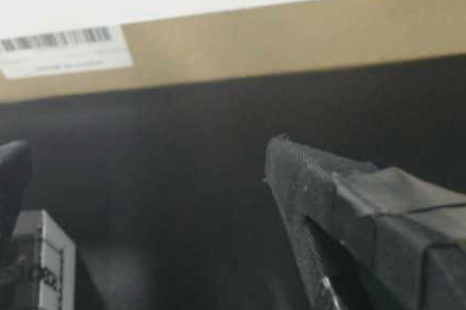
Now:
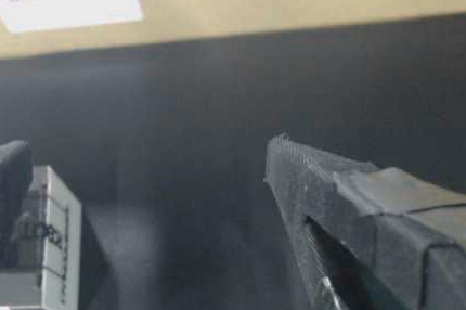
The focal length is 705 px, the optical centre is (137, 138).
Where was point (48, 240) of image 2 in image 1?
[43, 282]
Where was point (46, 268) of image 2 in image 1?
[41, 309]
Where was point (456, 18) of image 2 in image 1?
[433, 63]
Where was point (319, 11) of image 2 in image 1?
[302, 57]
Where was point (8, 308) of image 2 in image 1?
out of view
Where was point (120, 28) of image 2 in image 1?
[112, 75]
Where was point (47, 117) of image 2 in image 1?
[42, 160]
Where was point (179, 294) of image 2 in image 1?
out of view
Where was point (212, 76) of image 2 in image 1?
[201, 120]
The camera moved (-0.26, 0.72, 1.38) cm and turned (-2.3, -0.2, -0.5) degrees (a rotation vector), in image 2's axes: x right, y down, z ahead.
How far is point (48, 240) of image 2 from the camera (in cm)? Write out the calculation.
Match in image 1: (43, 282)
Lens distortion: small
Without the rotation = (43, 282) rotated by (2.3, 0.2, 0.5) degrees = (45, 252)
Parallax in y = 252 − 240 = 12 px
Pixels from centre = 252 − 138 = 114 px
Depth = (focal length × move down − pixels from centre × move ahead) / parallax = (705 × 0.72 − 114 × 1.38) / 12 = (507.6 − 157.32) / 12 = 350.28 / 12 = 29.2 cm
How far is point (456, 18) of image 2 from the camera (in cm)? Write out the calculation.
Match in image 1: (433, 63)
Lens distortion: small
Without the rotation = (433, 63) rotated by (2.3, 0.2, 0.5) degrees = (438, 37)
Parallax in y = 37 − 18 = 19 px
Pixels from centre = 37 − 138 = -101 px
Depth = (focal length × move down − pixels from centre × move ahead) / parallax = (705 × 0.72 − (-101) × 1.38) / 19 = (507.6 − (-139.38)) / 19 = 646.98 / 19 = 34.1 cm
